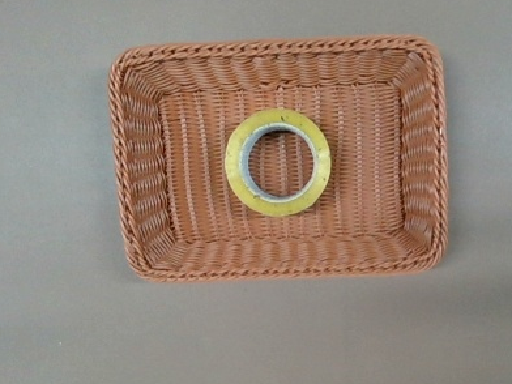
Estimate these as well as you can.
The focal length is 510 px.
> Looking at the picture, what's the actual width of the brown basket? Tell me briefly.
24.4 cm wide.
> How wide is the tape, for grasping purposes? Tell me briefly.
Roughly 11.2 cm.
